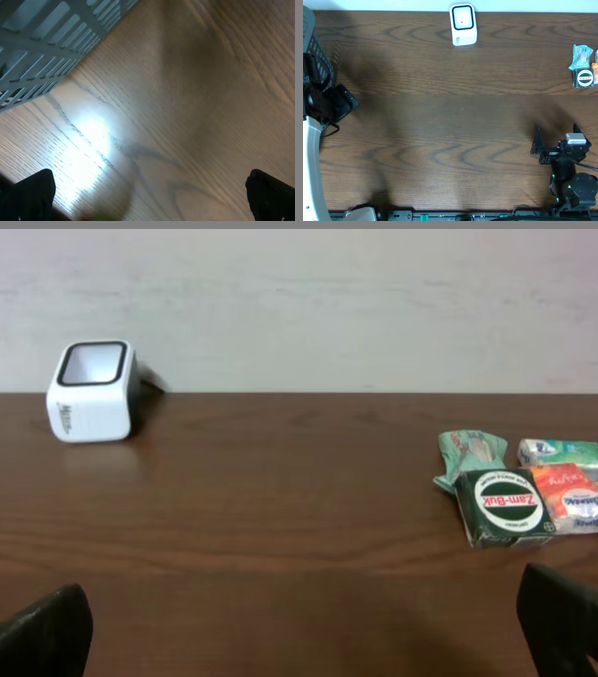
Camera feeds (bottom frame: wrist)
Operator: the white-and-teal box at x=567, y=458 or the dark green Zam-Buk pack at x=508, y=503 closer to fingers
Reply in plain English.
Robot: The answer is the dark green Zam-Buk pack.
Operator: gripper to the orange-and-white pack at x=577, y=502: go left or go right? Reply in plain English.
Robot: Right!
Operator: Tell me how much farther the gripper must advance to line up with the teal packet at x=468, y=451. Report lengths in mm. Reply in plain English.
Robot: Approx. 310 mm.
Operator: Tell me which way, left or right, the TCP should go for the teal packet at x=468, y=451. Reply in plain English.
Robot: From what I can see, right.
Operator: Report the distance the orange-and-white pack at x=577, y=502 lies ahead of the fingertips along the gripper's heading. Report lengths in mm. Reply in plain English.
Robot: Around 232 mm to go.
